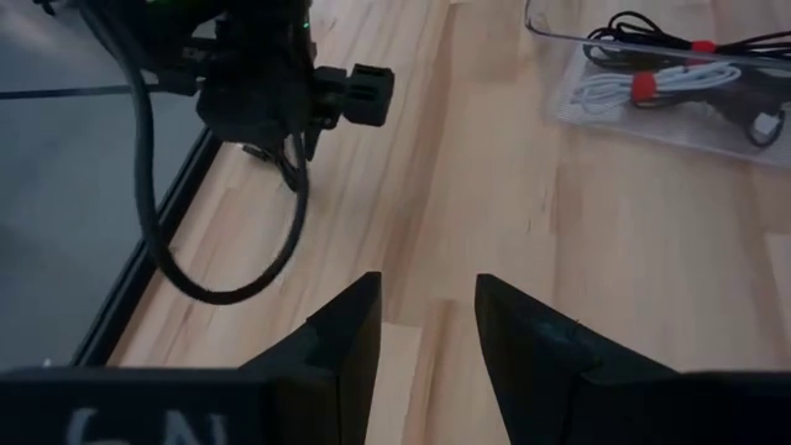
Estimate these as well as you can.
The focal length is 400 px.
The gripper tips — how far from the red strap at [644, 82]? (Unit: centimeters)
~33.3 centimeters.

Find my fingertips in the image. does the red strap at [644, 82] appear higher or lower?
Higher.

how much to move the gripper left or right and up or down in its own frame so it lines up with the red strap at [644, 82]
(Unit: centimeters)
Right: 19.8 centimeters / up: 5.5 centimeters.

